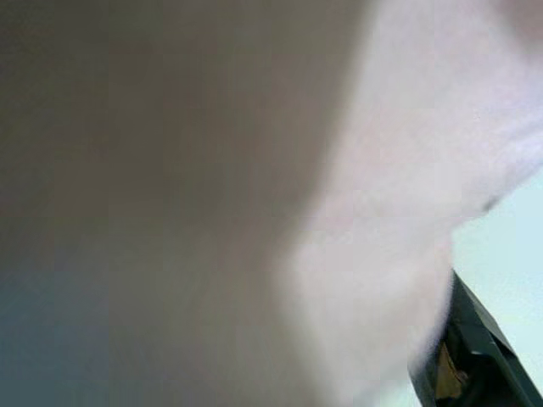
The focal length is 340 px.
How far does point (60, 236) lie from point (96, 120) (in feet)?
0.091

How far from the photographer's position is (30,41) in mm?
75

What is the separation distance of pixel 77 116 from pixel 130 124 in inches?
0.45

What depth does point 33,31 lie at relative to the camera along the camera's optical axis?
0.075 metres

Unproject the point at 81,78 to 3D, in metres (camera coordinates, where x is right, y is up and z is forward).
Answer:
(-0.044, 0.028, 0.077)

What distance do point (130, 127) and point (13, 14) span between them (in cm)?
3.4

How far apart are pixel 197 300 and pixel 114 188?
33 millimetres

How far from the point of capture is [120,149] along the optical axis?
0.081m

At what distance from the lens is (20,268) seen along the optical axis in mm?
73

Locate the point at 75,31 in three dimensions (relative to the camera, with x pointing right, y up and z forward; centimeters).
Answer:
(-4.5, 3.9, 7.8)

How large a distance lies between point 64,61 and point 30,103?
0.013 m

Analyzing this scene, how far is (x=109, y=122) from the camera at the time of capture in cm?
8.0

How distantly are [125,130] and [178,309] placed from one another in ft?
0.144

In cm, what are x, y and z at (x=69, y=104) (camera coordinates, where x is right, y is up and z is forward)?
(-4.7, 2.2, 7.8)

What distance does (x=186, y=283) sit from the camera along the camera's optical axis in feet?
0.256

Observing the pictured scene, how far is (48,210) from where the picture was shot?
0.255 ft

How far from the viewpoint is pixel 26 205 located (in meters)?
0.077

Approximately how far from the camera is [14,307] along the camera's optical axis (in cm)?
7.1
